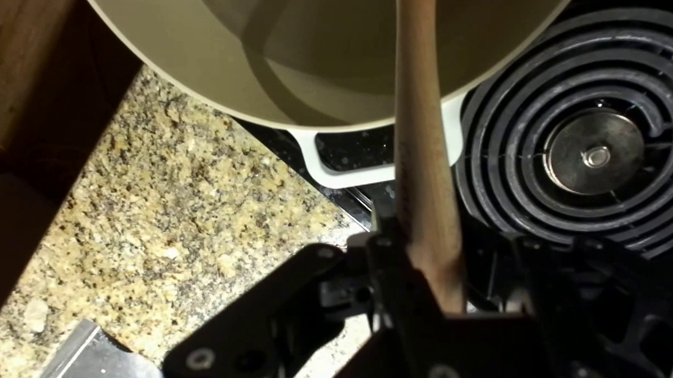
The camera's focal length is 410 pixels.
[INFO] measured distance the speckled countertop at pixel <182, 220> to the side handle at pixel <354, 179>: 11.9 in
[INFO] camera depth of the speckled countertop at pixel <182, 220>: 17.8 in
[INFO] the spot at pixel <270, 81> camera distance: 9.5 in
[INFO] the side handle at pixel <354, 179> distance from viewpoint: 8.3 in
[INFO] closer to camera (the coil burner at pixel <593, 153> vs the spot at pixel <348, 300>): The spot at pixel <348, 300>
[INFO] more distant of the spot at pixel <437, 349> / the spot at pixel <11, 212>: The spot at pixel <11, 212>
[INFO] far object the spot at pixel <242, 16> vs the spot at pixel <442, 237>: The spot at pixel <242, 16>
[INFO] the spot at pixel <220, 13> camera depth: 10.3 in
